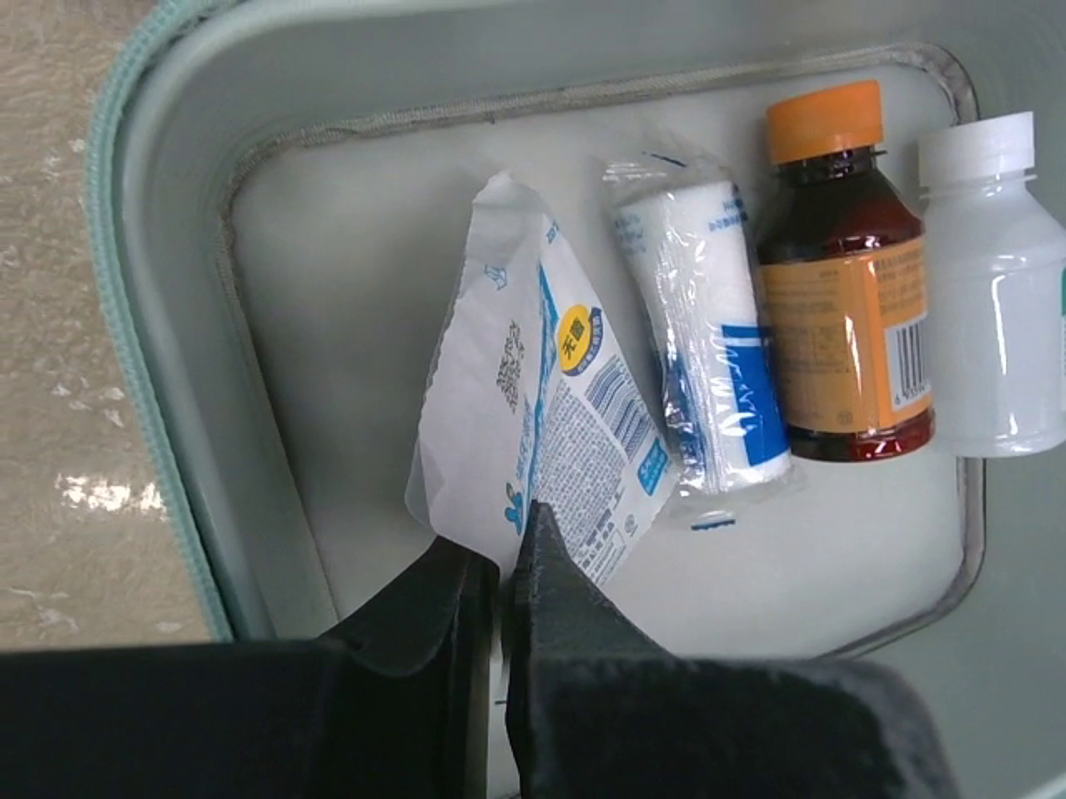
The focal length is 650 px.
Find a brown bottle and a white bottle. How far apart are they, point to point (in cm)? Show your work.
Brown bottle: pixel (841, 273), depth ≈ 16.4 cm
White bottle: pixel (993, 242), depth ≈ 18.2 cm
Difference across the image ≈ 5.4 cm
Depth difference = 18.2 − 16.4 = 1.8 cm
Straight-line distance = √(difference across the image² + depth difference²) = √(5.4² + 1.8²) = 5.7 cm
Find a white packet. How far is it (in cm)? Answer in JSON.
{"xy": [535, 411], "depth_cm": 12.9}
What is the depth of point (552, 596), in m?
0.09
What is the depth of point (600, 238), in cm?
17.9
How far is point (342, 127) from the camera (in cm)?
15.2
